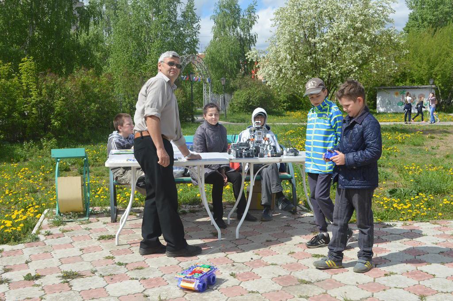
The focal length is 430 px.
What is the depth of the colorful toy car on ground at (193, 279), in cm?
355.7
